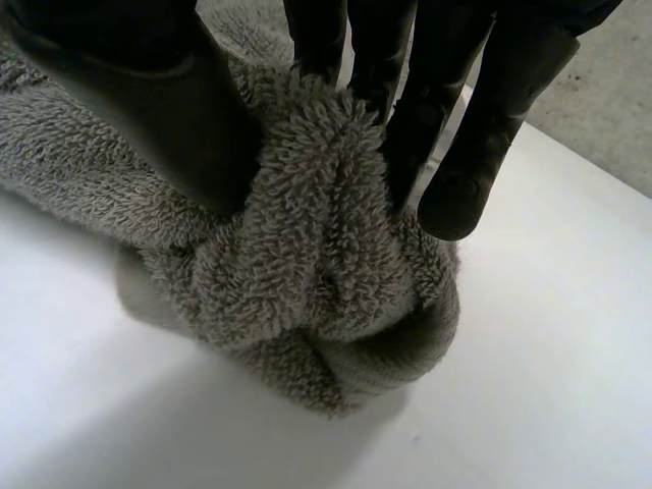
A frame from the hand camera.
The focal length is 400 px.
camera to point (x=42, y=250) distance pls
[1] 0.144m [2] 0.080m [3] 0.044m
1
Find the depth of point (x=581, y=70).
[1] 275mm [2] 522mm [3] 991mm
2
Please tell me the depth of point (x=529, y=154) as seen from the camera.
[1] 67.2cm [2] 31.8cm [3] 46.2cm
3
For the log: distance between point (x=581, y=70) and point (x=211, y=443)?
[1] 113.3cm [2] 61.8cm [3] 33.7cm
2
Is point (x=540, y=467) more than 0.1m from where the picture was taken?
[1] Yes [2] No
1
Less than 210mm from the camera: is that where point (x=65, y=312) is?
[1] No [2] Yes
2
